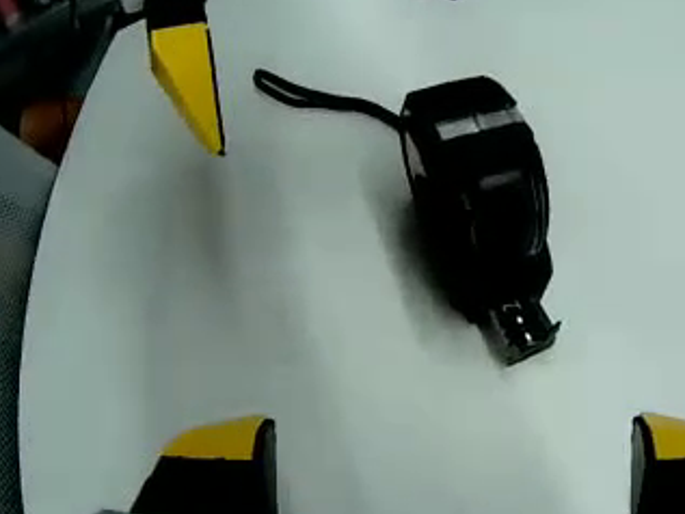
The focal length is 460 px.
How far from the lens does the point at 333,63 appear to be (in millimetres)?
339

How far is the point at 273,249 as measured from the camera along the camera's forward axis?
0.821ft

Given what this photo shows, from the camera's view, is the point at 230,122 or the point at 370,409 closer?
the point at 370,409

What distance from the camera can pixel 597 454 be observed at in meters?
0.156

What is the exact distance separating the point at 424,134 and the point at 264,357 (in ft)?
0.418

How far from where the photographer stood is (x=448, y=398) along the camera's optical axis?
0.611 feet

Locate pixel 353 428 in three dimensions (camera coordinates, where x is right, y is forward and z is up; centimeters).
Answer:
(0.2, 18.9, -7.4)

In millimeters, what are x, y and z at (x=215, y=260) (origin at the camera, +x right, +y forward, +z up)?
(-73, 256, -3)

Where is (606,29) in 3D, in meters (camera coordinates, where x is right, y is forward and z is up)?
(0.216, 0.306, 0.194)

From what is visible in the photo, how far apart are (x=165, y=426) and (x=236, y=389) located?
4.5 cm

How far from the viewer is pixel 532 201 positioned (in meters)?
0.153

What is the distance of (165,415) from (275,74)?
0.254 meters

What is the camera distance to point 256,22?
0.414 meters

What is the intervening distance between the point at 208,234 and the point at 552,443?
0.213m

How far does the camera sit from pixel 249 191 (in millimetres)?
279

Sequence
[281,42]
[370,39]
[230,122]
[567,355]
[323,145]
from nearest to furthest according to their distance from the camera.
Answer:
[567,355] < [323,145] < [230,122] < [370,39] < [281,42]

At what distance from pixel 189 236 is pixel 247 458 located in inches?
8.02

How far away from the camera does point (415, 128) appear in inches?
6.72

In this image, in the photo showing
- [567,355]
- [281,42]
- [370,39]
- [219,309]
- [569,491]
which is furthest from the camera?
[281,42]

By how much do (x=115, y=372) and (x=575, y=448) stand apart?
0.232 m

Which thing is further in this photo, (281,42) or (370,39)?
(281,42)

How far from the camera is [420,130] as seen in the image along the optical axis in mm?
167

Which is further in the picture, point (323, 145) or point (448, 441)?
point (323, 145)
